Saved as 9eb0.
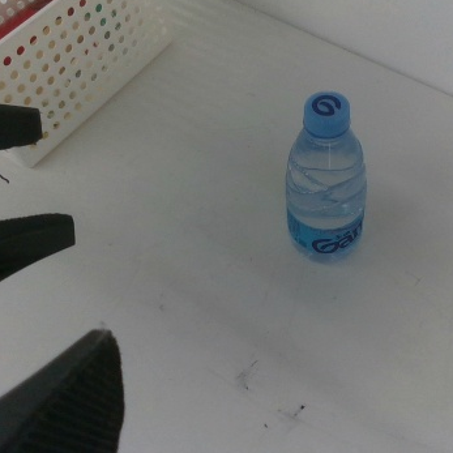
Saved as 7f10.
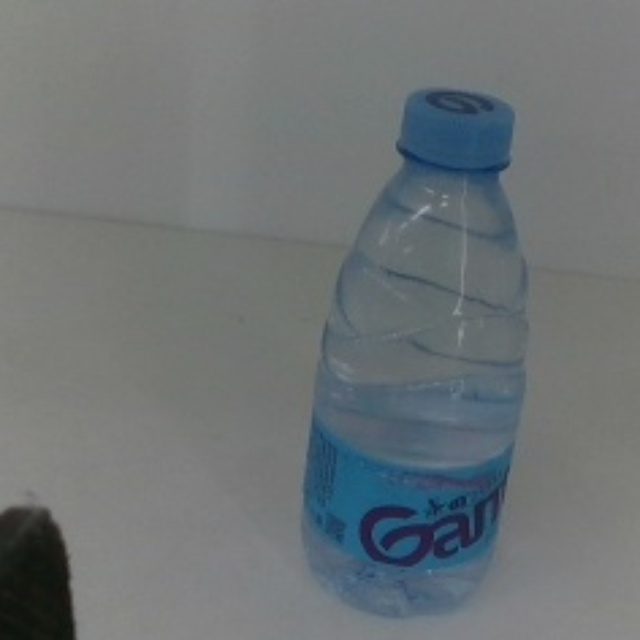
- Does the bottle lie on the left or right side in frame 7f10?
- right
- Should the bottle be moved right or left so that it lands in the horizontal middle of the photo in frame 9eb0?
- left
